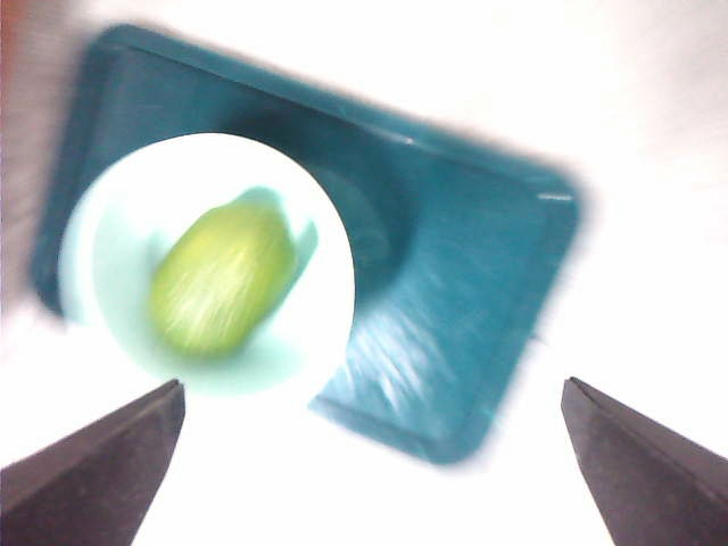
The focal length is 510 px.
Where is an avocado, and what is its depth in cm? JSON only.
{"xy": [223, 276], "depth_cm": 21.2}
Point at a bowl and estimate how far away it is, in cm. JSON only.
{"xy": [114, 238], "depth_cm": 22.5}
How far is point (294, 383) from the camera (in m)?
0.227
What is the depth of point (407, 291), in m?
0.257
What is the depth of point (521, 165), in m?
0.237
